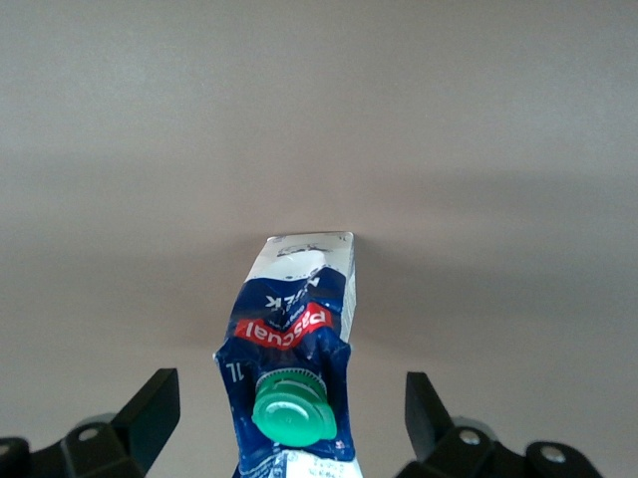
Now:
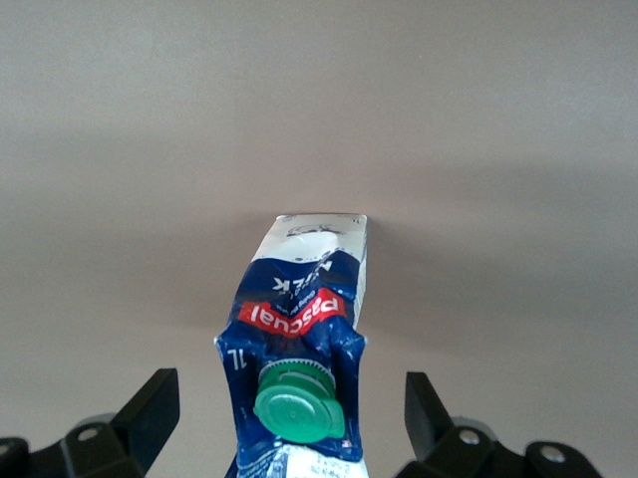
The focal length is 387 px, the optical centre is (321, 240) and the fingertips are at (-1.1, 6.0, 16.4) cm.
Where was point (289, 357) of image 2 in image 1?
[282, 367]
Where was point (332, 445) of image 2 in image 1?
[326, 447]
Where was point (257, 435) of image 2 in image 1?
[257, 442]
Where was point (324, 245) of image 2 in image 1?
[312, 263]
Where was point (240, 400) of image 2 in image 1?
[240, 410]
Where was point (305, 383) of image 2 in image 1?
[298, 390]
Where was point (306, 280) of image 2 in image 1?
[296, 296]
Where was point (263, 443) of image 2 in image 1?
[263, 450]
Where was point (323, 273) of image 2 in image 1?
[311, 289]
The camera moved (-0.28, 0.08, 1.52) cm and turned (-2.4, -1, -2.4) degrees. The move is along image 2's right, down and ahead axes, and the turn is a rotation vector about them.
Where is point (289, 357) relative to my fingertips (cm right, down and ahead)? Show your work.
Match in image 1: (282, 367)
Lens distortion: small
Corrected for the turn = (282, 367) rotated by (2.4, 1, 2.4) degrees = (284, 348)
Shift in y = 348 - 357 = -9 px, too small to triangulate
Depth by eye ≈ 14.8 cm
Right of the camera = (x - centre x) × depth / focal length = (289 - 321) × 14.8 / 387 = -1.2 cm
Down from the camera = (y - centre y) × depth / focal length = (357 - 240) × 14.8 / 387 = 4.5 cm
From the fingertips = (right, down, depth) - fingertips = (-1.2, 4.5, 14.8) - (-1.1, 6.0, 16.4) = (-0.1, -1.5, -1.6) cm
Would the fingertips close on that exact spot? maybe
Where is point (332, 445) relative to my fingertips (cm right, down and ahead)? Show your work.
Match in image 1: (326, 447)
Lens distortion: small
Corrected for the turn = (326, 447) rotated by (2.4, 1, 2.4) degrees = (324, 427)
Shift in y = 427 - 445 = -18 px
Pixels from centre = 427 - 240 = 187 px
Depth = (focal length × move down - pixels from centre × move ahead) / shift = (387 × 0.08 - 187 × 1.52) / (-18) = (30.96 - 284.24) / (-18) = -253.28 / (-18) = 14.1 cm
Right of the camera = (x - centre x) × depth / focal length = (332 - 321) × 14.1 / 387 = 0.4 cm
Down from the camera = (y - centre y) × depth / focal length = (445 - 240) × 14.1 / 387 = 7.5 cm
From the fingertips = (right, down, depth) - fingertips = (0.4, 7.5, 14.1) - (-1.1, 6.0, 16.4) = (1.5, 1.5, -2.3) cm
Would the fingertips close on that exact spot? maybe
